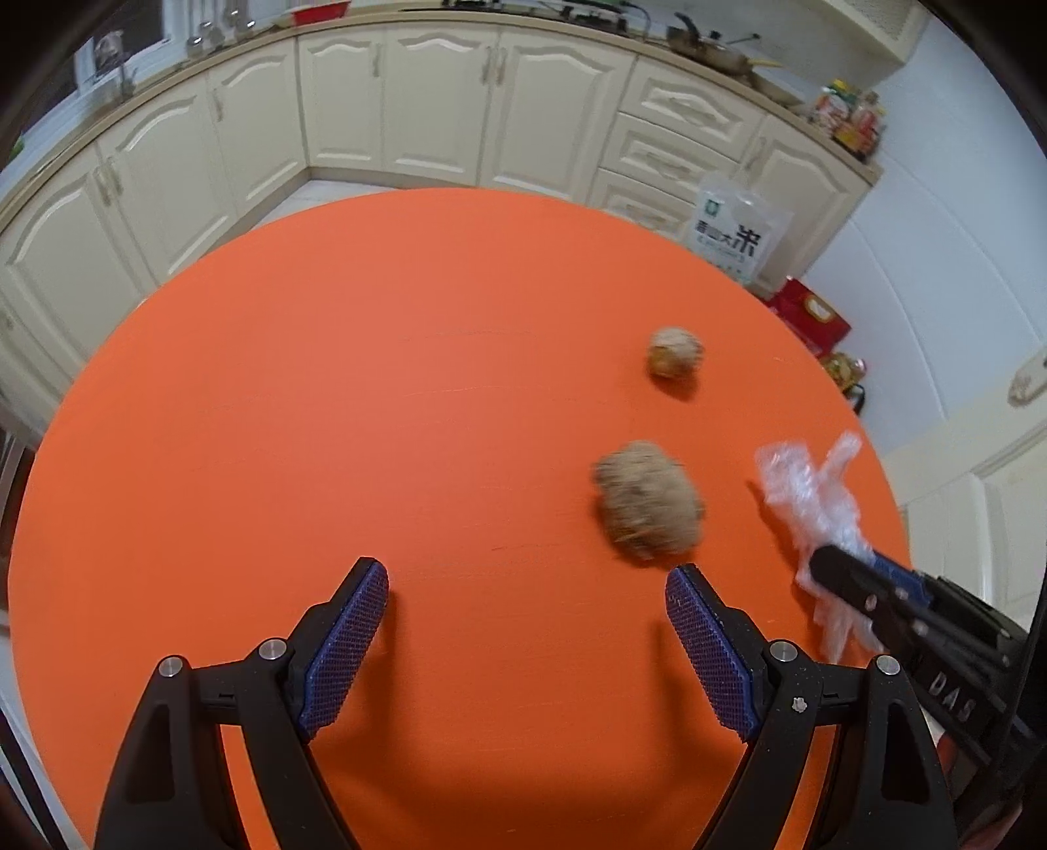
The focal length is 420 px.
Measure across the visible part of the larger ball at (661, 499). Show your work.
Real size ≈ 4.5 cm
Endpoints: (603, 531), (693, 483)
Size in the image = √((693 - 603)² + (531 - 483)²) = 102 px
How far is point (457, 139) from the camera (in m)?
1.164
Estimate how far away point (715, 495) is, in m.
0.201
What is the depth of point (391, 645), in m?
0.149
